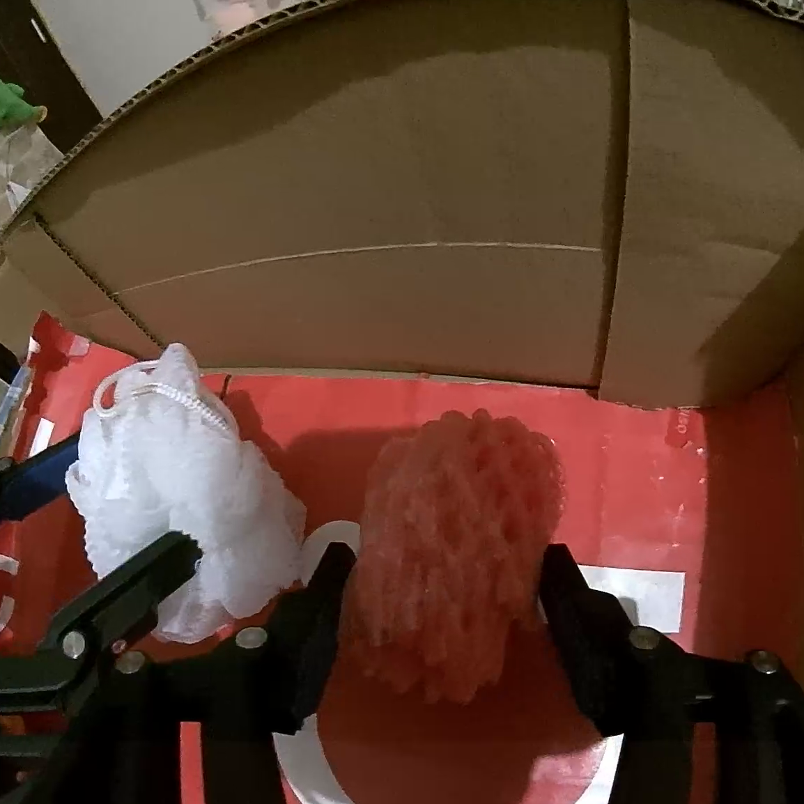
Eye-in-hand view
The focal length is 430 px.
In this picture, the cardboard box at pixel (643, 203) is positioned, with respect to the red knitted pompom, to the right.
In image terms, the vertical direction the cardboard box at pixel (643, 203) must move to reach the red knitted pompom is down.
